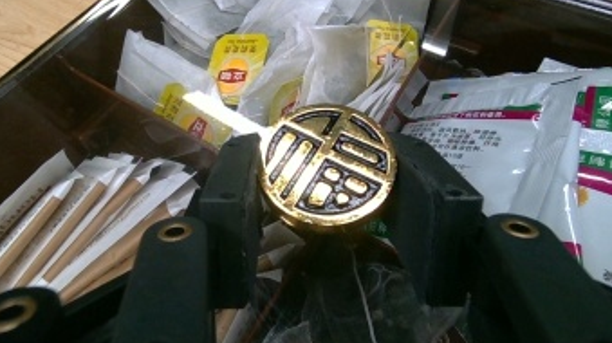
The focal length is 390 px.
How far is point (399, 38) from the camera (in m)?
0.165
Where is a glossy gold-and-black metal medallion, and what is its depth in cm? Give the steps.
Position in the image: (327, 150)
Opposite edges: (262, 168), (394, 168)
Apparent size = 394 - 262 = 132 px
Physical size: about 2.8 cm
Depth = focal length * physical size / apparent size = 390 * 2.8 / 132 = 8.3 cm
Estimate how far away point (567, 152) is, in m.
0.124
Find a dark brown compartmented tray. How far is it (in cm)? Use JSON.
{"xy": [510, 18], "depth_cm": 17.0}
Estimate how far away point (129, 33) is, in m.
0.169
